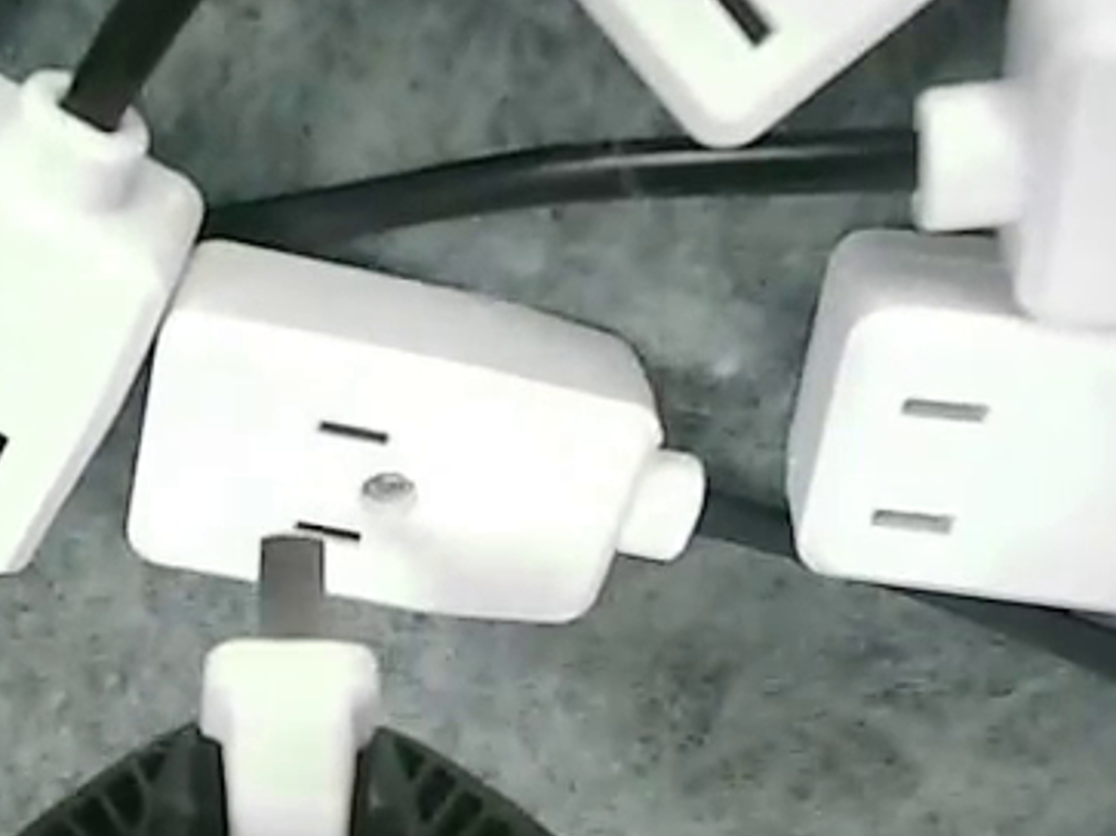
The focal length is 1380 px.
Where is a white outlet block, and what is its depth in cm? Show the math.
Pixel: (401, 431)
Edge pixels: (148, 393), (699, 503)
Size in the image = √((699 - 148)² + (503 - 393)²) = 562 px
Real size ≈ 5.9 cm
Depth = focal length × real size / size in the image = 1380 × 5.9 / 562 = 14.5 cm
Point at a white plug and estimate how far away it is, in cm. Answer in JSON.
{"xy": [284, 717], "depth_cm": 12.2}
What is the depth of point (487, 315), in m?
0.145
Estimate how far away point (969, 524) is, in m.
0.136
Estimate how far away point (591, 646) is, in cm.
17.1
